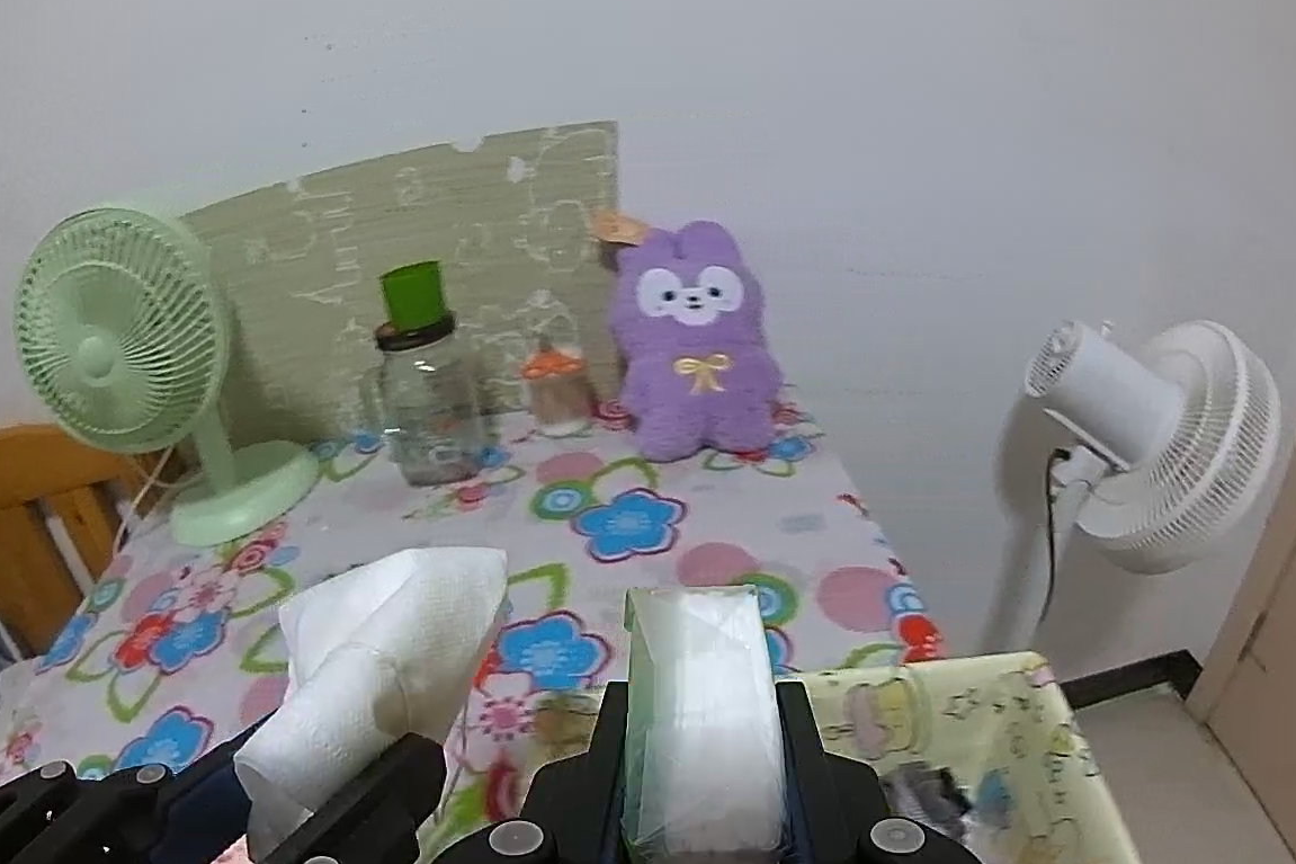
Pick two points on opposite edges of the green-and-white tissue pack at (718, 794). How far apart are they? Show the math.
Real size ~ 2.2 cm
Endpoints: (624, 789), (784, 799)
Apparent size = sqrt((784 - 624)**2 + (799 - 789)**2) = 160 px
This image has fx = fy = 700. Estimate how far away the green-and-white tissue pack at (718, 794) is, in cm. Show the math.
Distance = focal length * real size / apparent size = 700 * 2.2 / 160 = 9.6 cm
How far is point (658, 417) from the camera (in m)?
0.568
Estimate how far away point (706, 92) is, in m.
0.548
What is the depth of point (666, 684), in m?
0.101
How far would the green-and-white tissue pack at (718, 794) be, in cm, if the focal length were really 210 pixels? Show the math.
Distance = focal length * real size / apparent size = 210 * 2.2 / 160 = 2.9 cm
